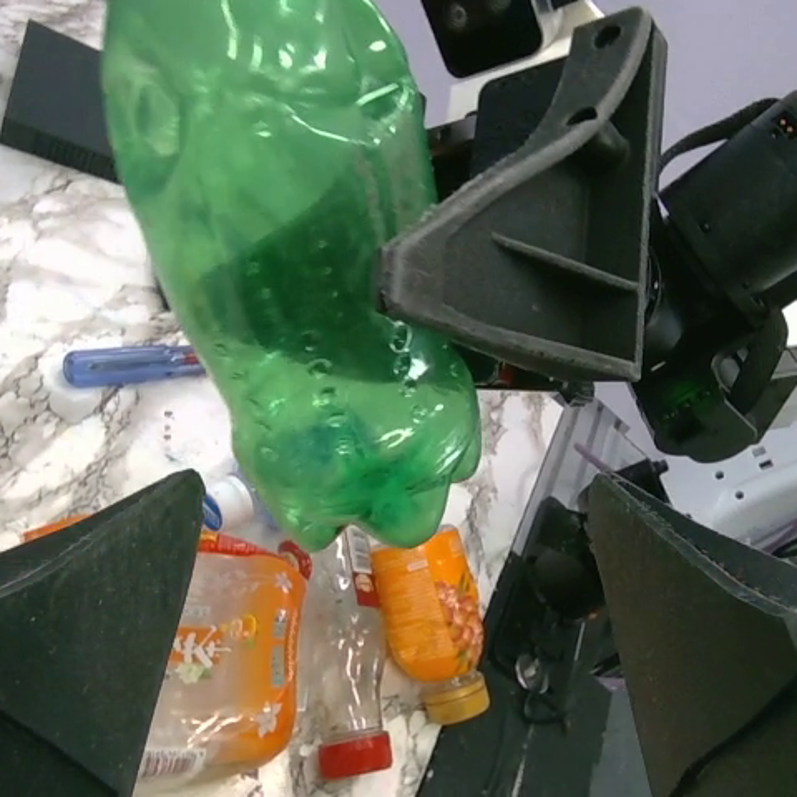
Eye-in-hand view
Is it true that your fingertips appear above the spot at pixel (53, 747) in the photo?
Yes.

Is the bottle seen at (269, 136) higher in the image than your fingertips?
Yes.

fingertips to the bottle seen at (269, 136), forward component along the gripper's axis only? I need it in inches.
I'd say 1.0 inches.

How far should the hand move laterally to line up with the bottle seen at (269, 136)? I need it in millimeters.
That's 20 millimeters left.

